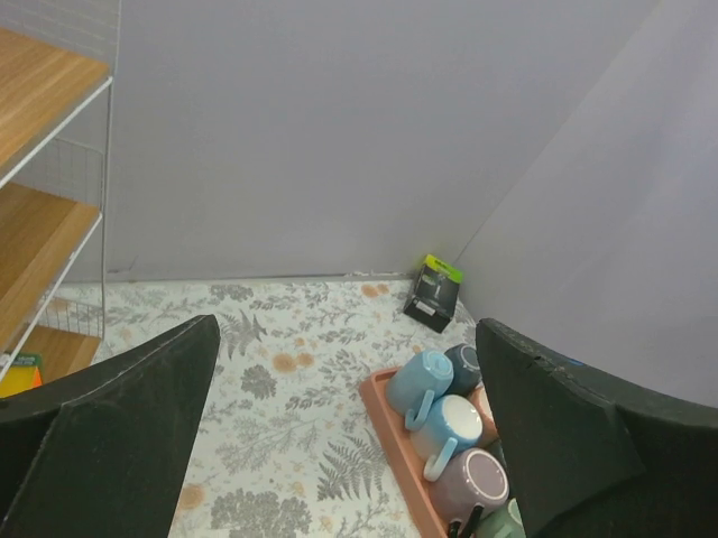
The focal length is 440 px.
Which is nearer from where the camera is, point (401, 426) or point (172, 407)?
point (172, 407)

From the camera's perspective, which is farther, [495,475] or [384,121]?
[384,121]

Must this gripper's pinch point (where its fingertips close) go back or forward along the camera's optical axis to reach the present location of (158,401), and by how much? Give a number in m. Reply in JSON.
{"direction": "back", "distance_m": 0.044}

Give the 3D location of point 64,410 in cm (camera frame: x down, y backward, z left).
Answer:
(2.2, -7.1, 4.7)

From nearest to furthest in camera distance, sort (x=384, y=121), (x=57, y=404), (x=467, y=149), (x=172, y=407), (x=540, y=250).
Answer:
(x=57, y=404)
(x=172, y=407)
(x=384, y=121)
(x=467, y=149)
(x=540, y=250)

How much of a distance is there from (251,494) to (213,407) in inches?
5.32

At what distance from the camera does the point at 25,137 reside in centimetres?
27.7

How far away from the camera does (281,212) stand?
0.782 meters

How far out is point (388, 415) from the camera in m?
0.711

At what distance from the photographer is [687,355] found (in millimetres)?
718

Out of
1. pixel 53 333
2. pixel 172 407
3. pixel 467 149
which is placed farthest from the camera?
pixel 467 149

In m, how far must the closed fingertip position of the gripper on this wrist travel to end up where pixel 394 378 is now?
0.629

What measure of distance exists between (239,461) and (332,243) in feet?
1.472

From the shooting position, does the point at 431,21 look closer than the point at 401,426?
Yes

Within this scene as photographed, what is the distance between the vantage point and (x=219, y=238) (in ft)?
2.513

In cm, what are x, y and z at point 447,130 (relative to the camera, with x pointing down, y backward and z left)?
(-25.9, -79.9, -17.6)

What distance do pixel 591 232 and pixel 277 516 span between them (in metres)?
0.745

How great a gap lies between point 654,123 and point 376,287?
1.970 feet

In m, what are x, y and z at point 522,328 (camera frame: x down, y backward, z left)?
(0.124, -0.977, -0.383)

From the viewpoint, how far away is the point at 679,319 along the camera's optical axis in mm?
728

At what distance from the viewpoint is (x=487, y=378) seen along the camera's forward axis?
0.454 feet

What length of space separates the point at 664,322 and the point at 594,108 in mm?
422

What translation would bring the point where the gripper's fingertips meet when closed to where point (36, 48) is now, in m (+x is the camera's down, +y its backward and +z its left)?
(-0.200, -0.204, 0.254)

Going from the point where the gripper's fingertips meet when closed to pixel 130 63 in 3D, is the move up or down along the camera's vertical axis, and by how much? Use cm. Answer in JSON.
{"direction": "up", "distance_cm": 26.7}

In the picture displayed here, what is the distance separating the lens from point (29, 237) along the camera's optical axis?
419mm

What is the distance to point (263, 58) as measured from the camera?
575 mm

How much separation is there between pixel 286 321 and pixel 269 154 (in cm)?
30.2
